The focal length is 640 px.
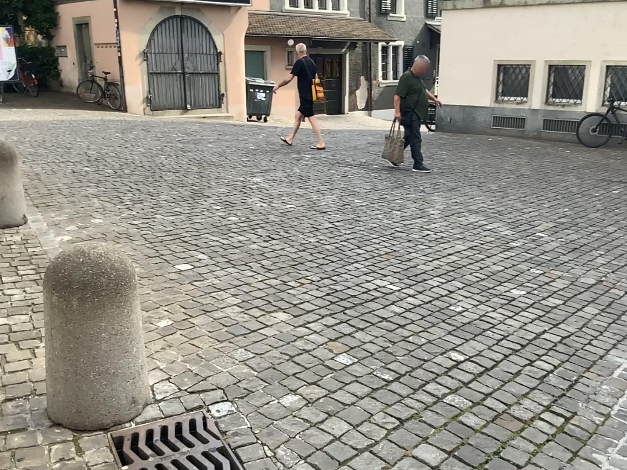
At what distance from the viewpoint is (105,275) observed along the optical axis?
2383 mm

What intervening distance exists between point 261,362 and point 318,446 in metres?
0.73

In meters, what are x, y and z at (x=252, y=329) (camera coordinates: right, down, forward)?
(-0.33, 0.50, 3.43)

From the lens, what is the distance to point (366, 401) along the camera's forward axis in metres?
2.75

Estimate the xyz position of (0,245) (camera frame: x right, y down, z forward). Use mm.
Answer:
(-2272, 74, 4698)

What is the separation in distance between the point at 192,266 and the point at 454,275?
185cm

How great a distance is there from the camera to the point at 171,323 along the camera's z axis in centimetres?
344

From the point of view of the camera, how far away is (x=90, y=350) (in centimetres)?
240

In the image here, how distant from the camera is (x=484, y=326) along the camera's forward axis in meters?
3.70

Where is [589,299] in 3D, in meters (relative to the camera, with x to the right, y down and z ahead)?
(1.86, 0.43, 4.28)

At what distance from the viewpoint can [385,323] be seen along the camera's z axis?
3.64 m

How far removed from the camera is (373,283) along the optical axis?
4.29 metres

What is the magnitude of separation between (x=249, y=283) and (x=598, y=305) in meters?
2.30

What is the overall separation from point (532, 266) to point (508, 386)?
2134 mm

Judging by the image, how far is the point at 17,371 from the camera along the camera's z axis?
286 centimetres

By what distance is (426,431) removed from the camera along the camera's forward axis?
2.56 meters

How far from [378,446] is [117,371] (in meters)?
1.04
